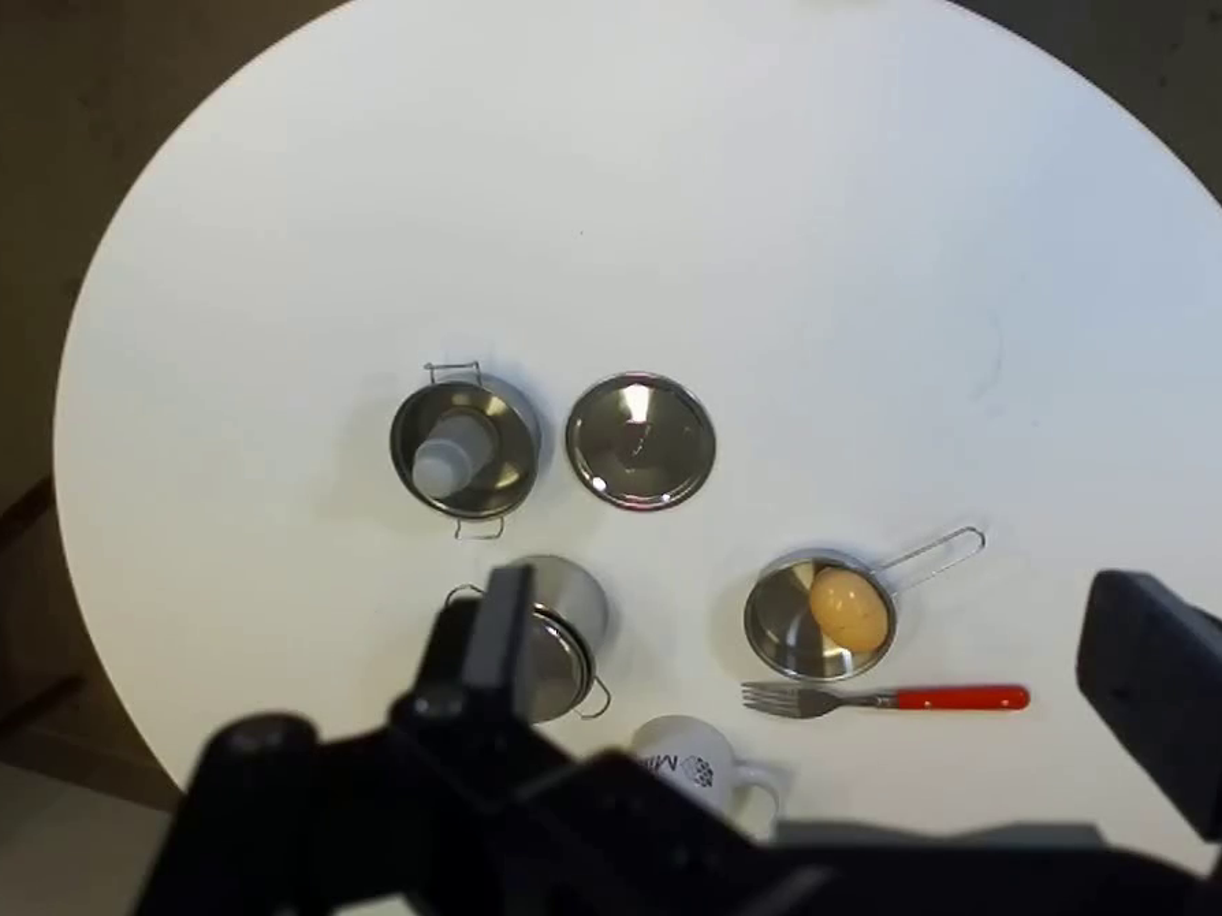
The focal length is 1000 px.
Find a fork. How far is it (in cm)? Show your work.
Position in the image: (775, 699)
Edge pixels: (744, 700), (1028, 703)
Size in pixels = sqrt((1028 - 744)**2 + (703 - 700)**2) = 284 px
Actual size ~ 19.8 cm
Distance from the camera = focal length * actual size / size in pixels = 1000 * 19.8 / 284 = 69.7 cm
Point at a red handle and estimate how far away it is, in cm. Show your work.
Position in the image: (1001, 695)
Edge pixels: (894, 697), (1029, 697)
Size in pixels = 1029 - 894 = 135 px
Actual size ~ 9.0 cm
Distance from the camera = focal length * actual size / size in pixels = 1000 * 9.0 / 135 = 66.7 cm
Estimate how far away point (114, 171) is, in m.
1.65
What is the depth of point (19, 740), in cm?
247.8
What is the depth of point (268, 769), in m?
0.10
